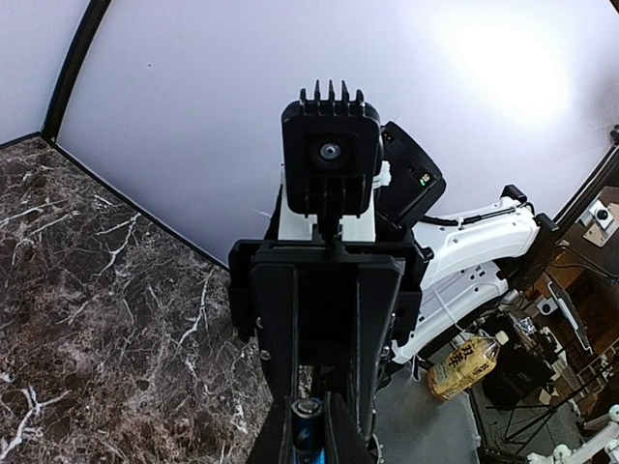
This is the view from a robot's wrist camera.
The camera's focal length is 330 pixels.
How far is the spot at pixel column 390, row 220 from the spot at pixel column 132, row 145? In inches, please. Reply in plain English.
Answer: The estimated distance from the spot at pixel column 132, row 145 to the spot at pixel column 390, row 220 is 22.2 in.
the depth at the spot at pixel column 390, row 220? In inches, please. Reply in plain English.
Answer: The distance between the lens and the spot at pixel column 390, row 220 is 9.4 in.
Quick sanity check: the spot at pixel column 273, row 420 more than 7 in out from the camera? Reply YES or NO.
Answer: NO
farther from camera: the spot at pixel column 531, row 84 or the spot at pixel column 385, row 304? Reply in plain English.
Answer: Out of the spot at pixel column 531, row 84 and the spot at pixel column 385, row 304, the one further from the camera is the spot at pixel column 531, row 84.
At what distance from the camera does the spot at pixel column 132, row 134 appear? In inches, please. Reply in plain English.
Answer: The distance from the camera to the spot at pixel column 132, row 134 comes out to 23.1 in.
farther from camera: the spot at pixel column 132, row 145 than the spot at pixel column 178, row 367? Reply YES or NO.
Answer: YES
